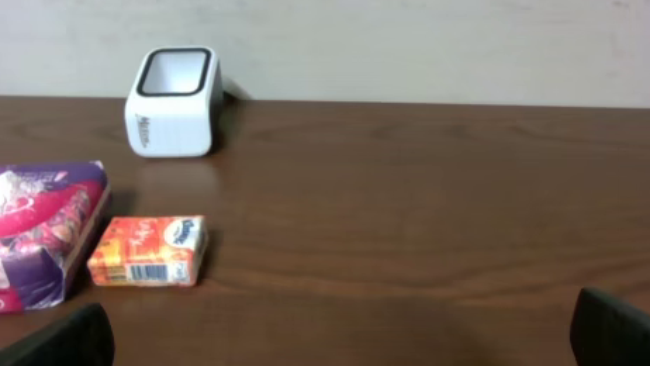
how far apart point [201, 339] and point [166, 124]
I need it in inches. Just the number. 9.7
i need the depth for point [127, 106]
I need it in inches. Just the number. 18.1
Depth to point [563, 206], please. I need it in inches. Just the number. 15.7
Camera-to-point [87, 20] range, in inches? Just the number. 22.8
